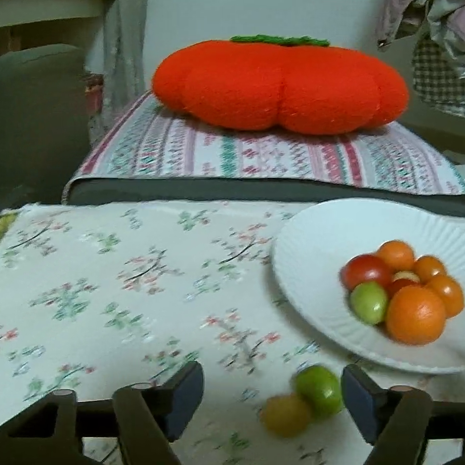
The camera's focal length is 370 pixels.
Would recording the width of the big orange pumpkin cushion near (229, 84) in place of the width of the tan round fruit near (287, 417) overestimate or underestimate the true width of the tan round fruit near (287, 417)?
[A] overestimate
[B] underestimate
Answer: A
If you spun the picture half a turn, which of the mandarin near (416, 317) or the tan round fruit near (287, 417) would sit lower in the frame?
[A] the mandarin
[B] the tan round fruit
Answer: A
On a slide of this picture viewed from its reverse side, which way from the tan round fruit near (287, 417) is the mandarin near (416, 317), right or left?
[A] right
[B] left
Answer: B
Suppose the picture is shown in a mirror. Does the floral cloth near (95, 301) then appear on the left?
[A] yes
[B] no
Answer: B
